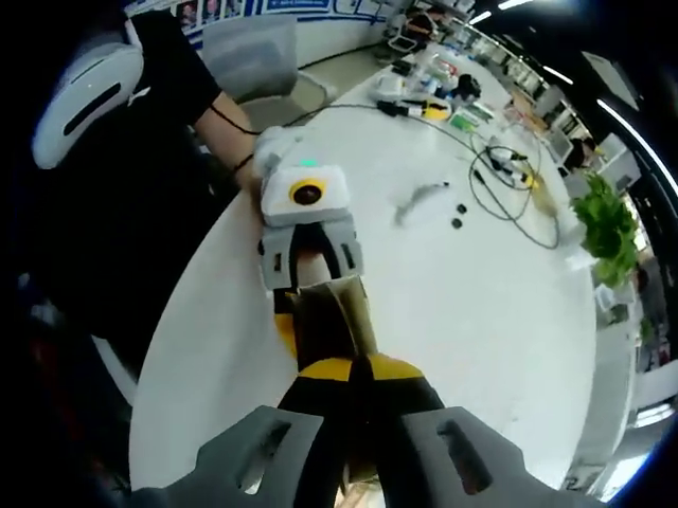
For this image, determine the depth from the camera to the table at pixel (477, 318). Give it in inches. 12.8
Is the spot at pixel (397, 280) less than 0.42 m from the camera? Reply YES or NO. YES.
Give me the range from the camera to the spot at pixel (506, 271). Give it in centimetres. 38.8
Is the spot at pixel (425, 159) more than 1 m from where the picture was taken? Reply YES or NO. NO.
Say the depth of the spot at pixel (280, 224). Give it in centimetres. 19.5
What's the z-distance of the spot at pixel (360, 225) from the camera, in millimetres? 332
